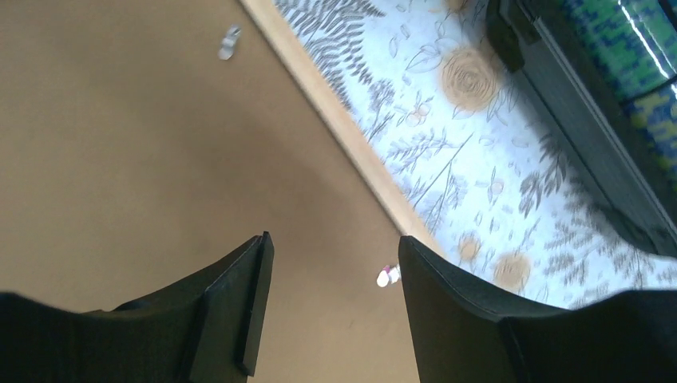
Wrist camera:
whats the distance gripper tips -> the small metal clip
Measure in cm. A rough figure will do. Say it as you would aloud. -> Fifteen centimetres
